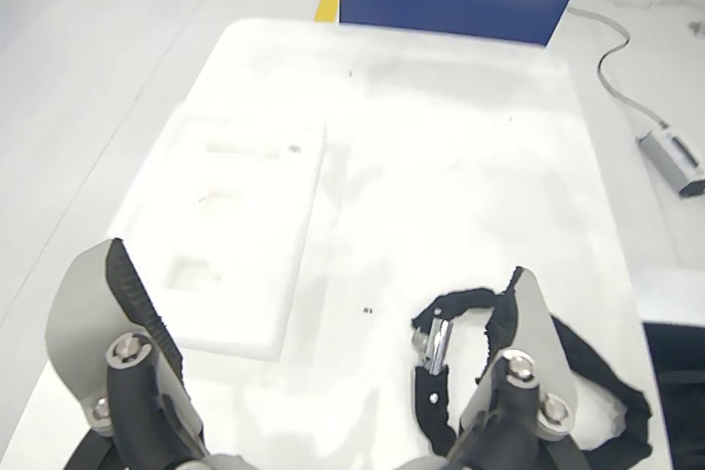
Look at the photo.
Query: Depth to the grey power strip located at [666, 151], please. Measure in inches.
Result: 48.3
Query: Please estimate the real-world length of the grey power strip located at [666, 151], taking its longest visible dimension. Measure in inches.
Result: 10.9
